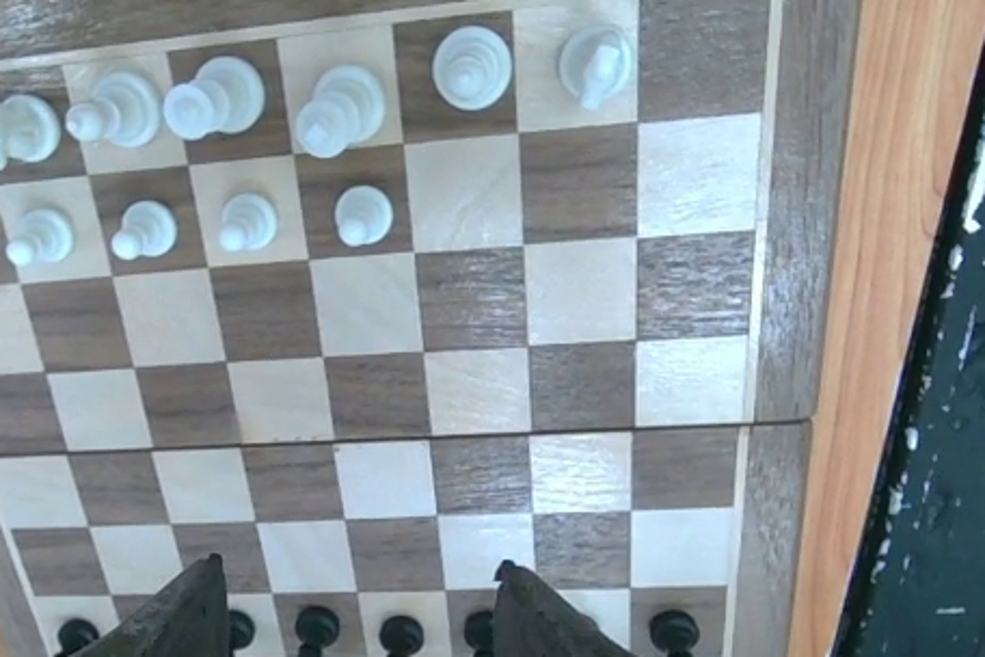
The board seen at column 387, row 416 closer than 100 mm to the fingertips?
Answer: No.
